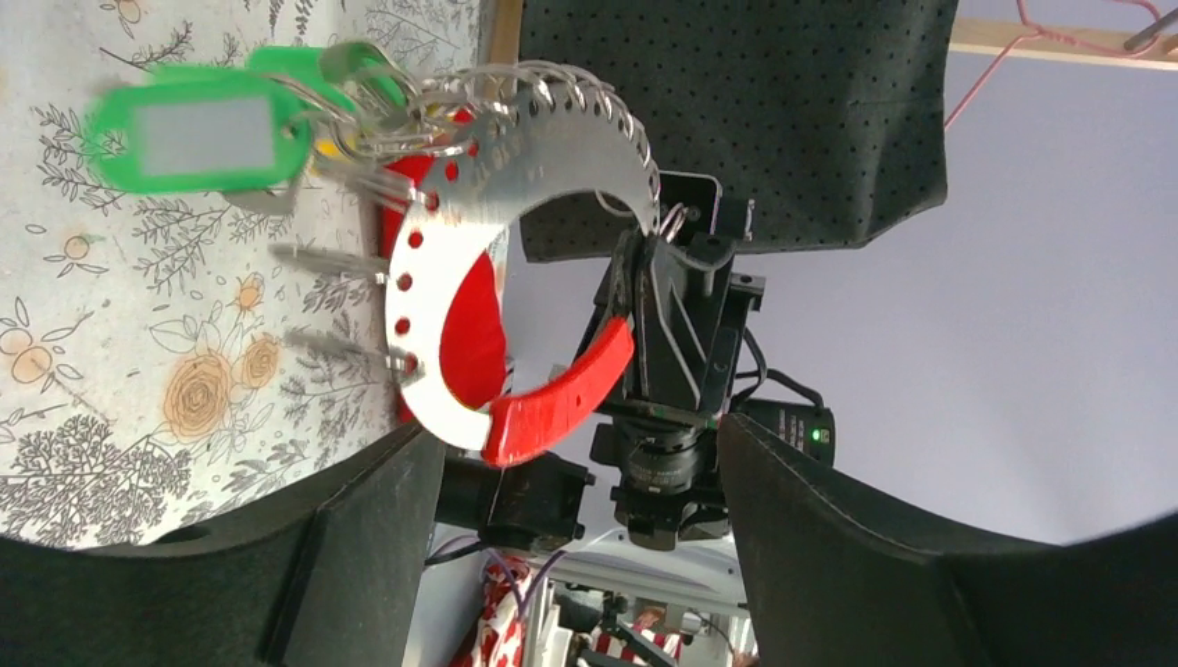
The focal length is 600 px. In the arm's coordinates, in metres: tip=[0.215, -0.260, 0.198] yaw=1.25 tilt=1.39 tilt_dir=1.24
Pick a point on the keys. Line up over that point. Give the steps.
Keys: pixel (322, 259)
Where the gripper would land: (515, 404)
Offset right in the image ≈ 0.150 m (measured parallel to the ground, though from here the point appears left of the landing spot)
Offset up in the image ≈ -0.116 m (measured parallel to the ground, though from here the point appears above the landing spot)
Image right, in the arm's axes = (cos(yaw), sin(yaw)) = (cos(1.25), sin(1.25)) = (0.315, 0.949)
Image up, in the arm's axes = (-sin(yaw), cos(yaw)) = (-0.949, 0.315)
Move = offset right · image right + offset up · image up = 0.150 · (0.315, 0.949) + (-0.116) · (-0.949, 0.315) = (0.157, 0.106) m
New position = tip + move = (0.215, -0.260) + (0.157, 0.106) = (0.372, -0.154) m
Length of the move = √(0.157² + 0.106²) = 0.189 m
Already lined up (within 0.02 m)? 0.189 ≥ 0.02, so no
